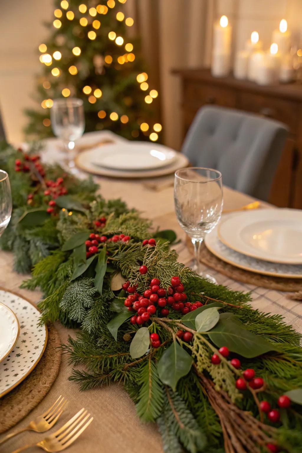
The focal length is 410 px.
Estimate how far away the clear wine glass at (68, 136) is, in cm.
136.0
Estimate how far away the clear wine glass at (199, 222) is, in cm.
67.9
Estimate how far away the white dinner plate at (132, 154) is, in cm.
138.8
